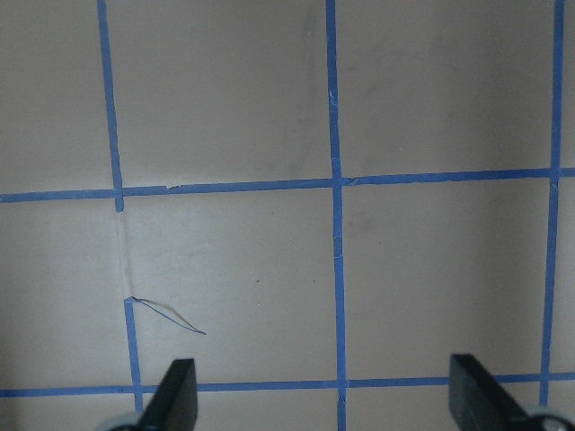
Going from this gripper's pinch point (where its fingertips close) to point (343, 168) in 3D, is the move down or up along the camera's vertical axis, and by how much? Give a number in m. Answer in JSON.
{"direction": "up", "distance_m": 0.110}

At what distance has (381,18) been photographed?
1.436ft

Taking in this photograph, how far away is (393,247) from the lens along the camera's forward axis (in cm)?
47.3

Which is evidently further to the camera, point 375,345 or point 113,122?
point 375,345

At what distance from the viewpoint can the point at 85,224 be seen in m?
0.477

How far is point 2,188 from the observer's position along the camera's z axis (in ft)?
1.554

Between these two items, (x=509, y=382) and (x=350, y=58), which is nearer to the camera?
(x=350, y=58)

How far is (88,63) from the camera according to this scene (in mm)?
451

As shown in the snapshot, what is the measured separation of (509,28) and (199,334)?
1.575 feet

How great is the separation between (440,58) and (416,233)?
0.619ft

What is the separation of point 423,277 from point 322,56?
0.270 meters

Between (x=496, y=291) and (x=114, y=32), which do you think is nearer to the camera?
(x=114, y=32)

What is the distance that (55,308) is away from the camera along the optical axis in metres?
0.493

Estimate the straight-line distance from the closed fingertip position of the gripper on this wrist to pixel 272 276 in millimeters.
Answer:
323

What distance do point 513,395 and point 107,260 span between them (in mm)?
504

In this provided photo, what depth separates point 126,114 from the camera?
45.8cm

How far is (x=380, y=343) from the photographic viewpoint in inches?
19.28

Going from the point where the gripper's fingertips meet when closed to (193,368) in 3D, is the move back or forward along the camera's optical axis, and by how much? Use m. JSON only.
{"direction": "back", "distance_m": 0.018}

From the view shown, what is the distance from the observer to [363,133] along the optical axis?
0.455m

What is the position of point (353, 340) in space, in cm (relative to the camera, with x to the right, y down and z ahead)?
(7.5, 14.7, 49.0)

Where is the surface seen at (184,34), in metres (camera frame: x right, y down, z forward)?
(-0.112, -0.193, 0.445)

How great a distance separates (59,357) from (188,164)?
11.16 inches

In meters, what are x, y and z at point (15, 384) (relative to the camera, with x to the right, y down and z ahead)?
(-0.335, 0.208, 0.508)

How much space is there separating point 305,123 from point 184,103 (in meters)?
0.134

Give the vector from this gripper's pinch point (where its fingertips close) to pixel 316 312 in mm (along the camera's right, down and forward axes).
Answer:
(20, 56, 326)
